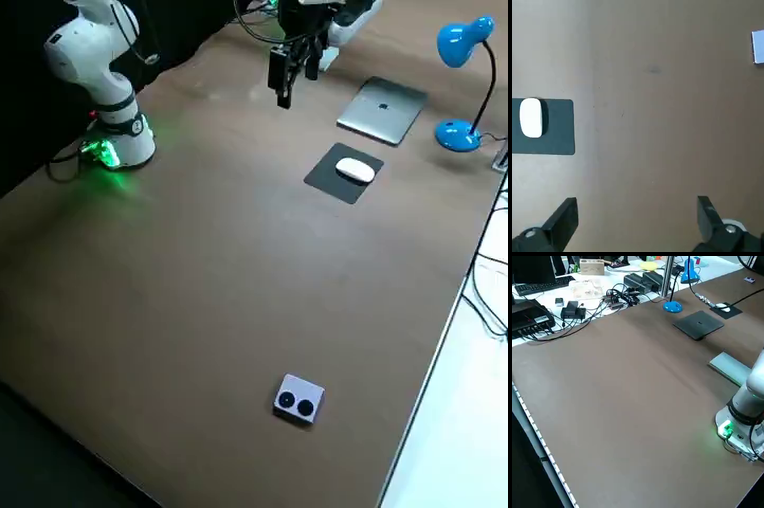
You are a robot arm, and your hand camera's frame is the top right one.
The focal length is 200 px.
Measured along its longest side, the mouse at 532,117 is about 11 cm.
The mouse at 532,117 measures 7 cm across.
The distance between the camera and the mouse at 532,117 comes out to 57 cm.
